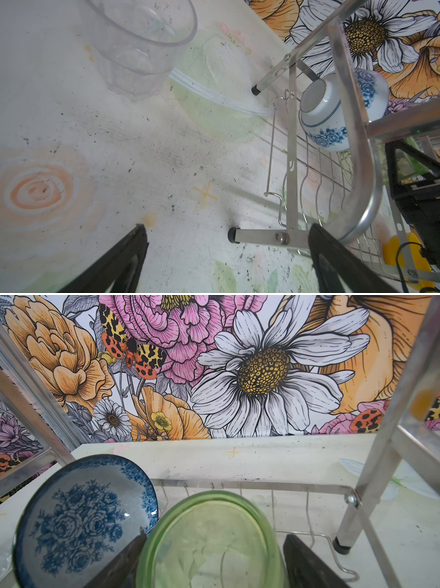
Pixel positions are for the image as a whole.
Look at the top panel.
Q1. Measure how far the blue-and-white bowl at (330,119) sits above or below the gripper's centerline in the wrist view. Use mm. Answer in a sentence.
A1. In gripper coordinates, the vertical delta from the gripper's pointing axis to the blue-and-white bowl at (330,119) is 17 mm up.

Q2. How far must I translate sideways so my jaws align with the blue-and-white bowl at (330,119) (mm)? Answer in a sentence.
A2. The side-to-side move that centers the gripper on the blue-and-white bowl at (330,119) is 132 mm to the right.

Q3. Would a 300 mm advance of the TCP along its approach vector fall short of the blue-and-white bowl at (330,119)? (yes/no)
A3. No

